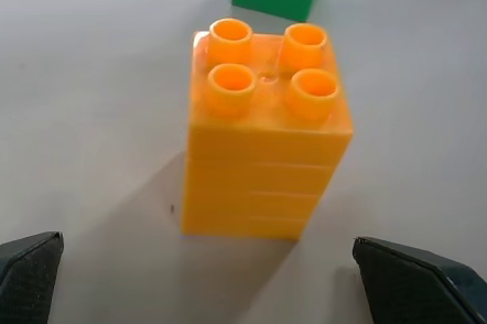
How wide is the orange-yellow cube near x=271, y=130, for grasping purposes?

Approximately 0.031 m

What would the orange-yellow cube near x=271, y=130 measure tip to tip?

Approximately 0.046 m

Give me the depth of the orange-yellow cube near x=271, y=130.

Approximately 0.082 m

